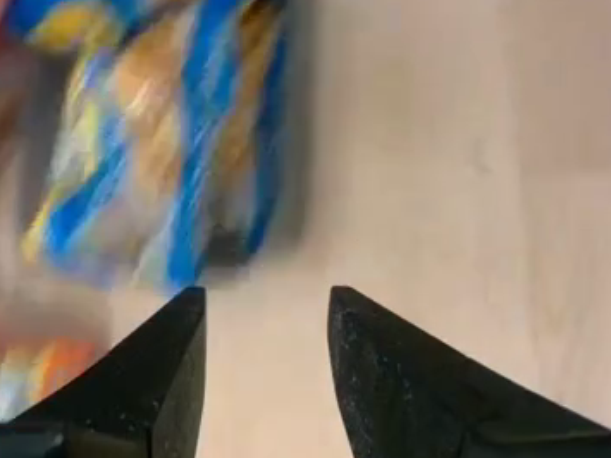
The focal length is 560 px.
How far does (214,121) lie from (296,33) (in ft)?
0.308

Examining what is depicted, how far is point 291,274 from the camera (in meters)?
0.308

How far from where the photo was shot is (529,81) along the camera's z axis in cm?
28.0

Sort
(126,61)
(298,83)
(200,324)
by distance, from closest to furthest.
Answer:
(200,324) < (126,61) < (298,83)

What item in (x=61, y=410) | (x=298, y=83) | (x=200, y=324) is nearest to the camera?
(x=61, y=410)

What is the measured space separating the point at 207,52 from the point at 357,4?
0.324ft

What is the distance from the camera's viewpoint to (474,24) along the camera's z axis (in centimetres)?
28.8

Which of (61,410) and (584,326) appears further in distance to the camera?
(584,326)

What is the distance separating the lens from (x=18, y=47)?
32.2 centimetres

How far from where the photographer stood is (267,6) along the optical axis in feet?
0.903

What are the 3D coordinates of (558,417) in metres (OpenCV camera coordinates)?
(0.027, 0.020, 0.066)

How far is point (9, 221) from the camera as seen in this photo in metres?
0.366

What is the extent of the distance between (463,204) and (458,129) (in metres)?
0.037

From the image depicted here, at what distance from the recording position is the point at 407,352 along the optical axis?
0.264ft

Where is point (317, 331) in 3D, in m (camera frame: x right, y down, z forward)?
(0.005, 0.054, 0.303)

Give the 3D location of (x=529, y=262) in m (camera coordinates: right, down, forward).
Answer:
(0.101, 0.015, 0.277)

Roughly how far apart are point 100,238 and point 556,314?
0.211 meters

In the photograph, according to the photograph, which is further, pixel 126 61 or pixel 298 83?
pixel 298 83

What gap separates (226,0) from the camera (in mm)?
256

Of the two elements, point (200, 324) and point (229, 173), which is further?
point (229, 173)

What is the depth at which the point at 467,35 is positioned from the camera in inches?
11.35

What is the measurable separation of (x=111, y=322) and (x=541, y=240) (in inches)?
9.57

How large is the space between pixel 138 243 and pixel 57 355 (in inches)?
3.87
